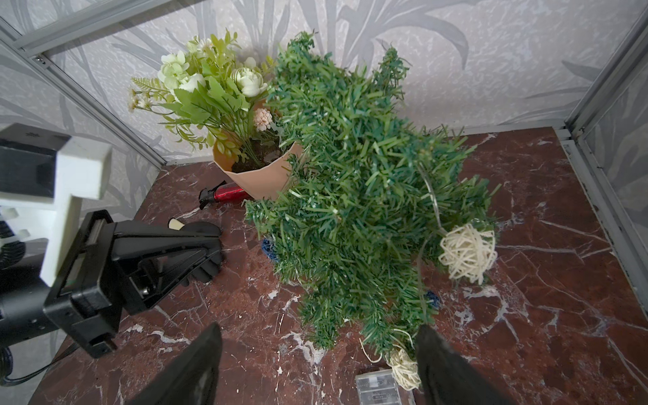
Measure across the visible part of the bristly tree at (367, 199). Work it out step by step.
Actual span ≈ 15.8 cm
Edge pixels: (292, 184), (492, 224)
Span in pixels = √((492 - 292)² + (224 - 184)²) = 204 px
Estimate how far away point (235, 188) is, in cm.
59.7
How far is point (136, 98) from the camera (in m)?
0.38
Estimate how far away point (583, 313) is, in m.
0.33
